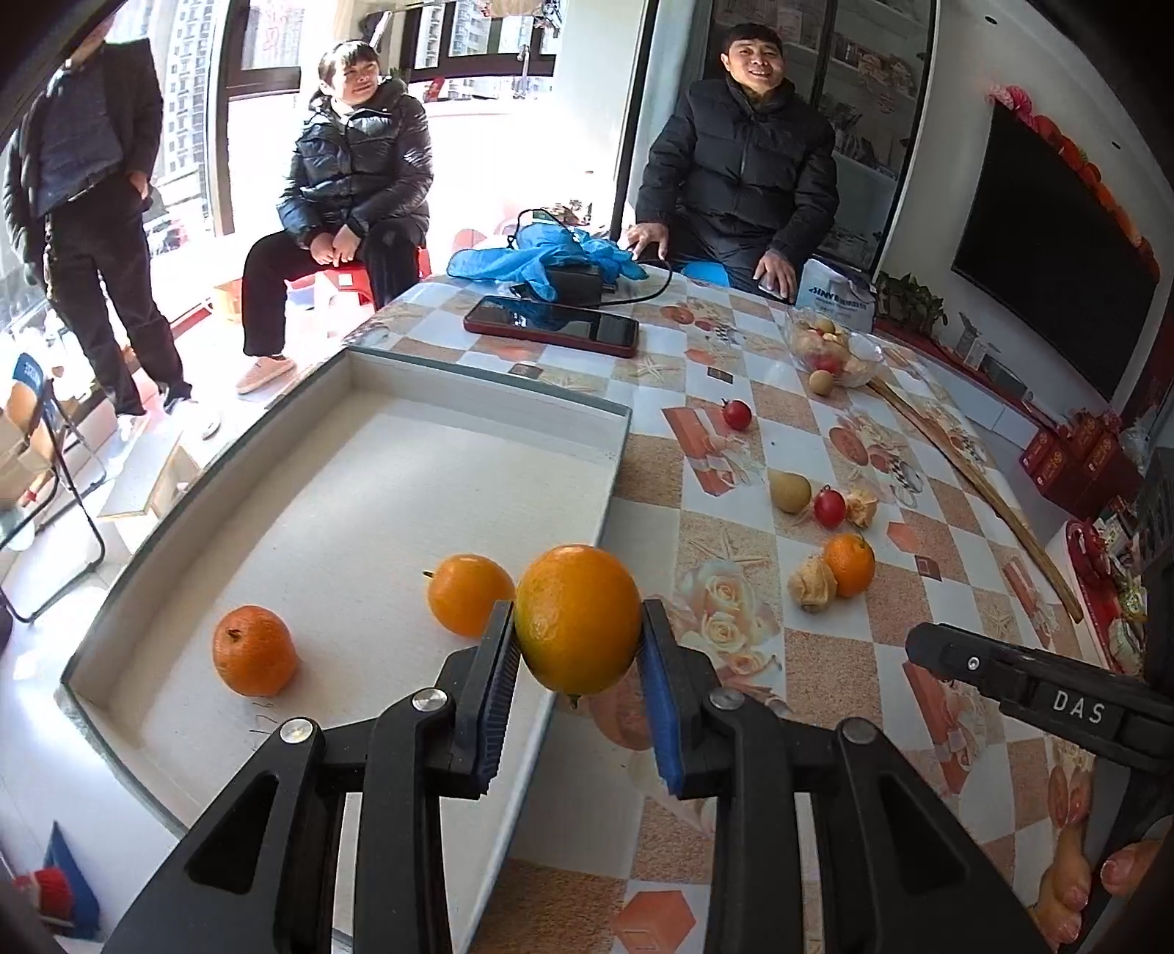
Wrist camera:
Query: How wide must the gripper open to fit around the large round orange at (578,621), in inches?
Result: Roughly 1.2 inches.
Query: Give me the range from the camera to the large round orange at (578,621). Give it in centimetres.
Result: Roughly 9.5 centimetres.
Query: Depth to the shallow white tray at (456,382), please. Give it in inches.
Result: Roughly 11.1 inches.
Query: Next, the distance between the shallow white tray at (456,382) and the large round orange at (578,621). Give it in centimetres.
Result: Roughly 22.9 centimetres.
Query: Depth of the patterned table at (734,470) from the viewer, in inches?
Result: Roughly 11.5 inches.
